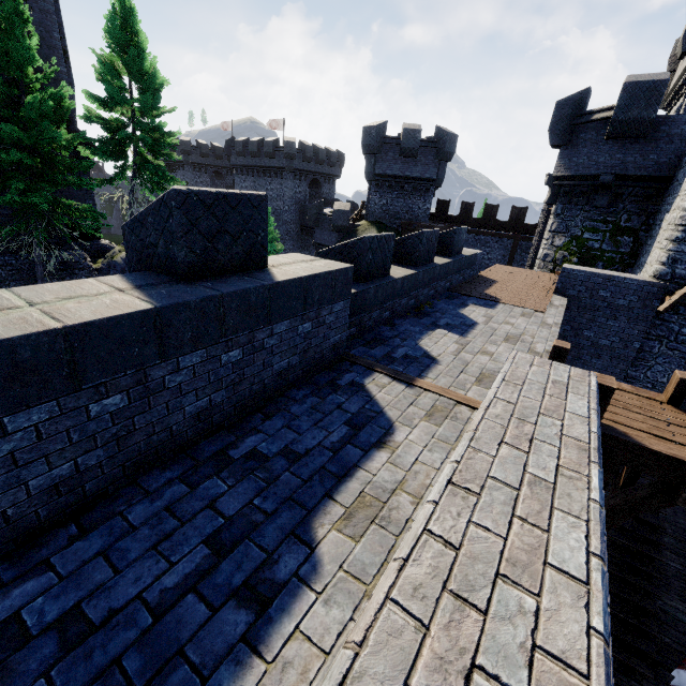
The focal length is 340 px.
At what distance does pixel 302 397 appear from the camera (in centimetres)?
503

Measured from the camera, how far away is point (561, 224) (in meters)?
17.2

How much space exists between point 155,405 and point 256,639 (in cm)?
215

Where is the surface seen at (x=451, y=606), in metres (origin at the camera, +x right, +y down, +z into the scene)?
(0.51, 1.25, 1.62)

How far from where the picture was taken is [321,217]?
2967 cm

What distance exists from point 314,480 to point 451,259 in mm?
9666

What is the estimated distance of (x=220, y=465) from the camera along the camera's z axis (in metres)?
3.69

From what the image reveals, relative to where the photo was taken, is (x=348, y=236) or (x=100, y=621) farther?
(x=348, y=236)

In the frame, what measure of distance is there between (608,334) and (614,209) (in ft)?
21.7

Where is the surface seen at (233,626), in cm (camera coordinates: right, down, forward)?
(-75, 195, 235)

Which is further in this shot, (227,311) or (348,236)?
(348,236)

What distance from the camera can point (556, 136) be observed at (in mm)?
16328

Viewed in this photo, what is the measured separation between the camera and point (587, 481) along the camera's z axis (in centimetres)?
246

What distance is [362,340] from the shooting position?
7168mm

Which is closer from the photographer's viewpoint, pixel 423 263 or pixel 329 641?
pixel 329 641

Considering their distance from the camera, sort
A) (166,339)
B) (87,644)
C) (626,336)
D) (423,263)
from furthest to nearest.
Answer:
(626,336) > (423,263) > (166,339) > (87,644)

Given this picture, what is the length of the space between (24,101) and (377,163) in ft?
66.7

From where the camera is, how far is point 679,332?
36.9 ft

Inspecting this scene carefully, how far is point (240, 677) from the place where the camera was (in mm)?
2104

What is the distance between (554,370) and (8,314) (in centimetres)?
538

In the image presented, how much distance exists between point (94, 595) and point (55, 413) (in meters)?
1.36

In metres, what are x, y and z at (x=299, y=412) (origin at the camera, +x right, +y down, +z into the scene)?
(-0.59, 0.94, 4.65)

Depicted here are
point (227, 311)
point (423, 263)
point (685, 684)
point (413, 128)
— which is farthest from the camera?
point (413, 128)
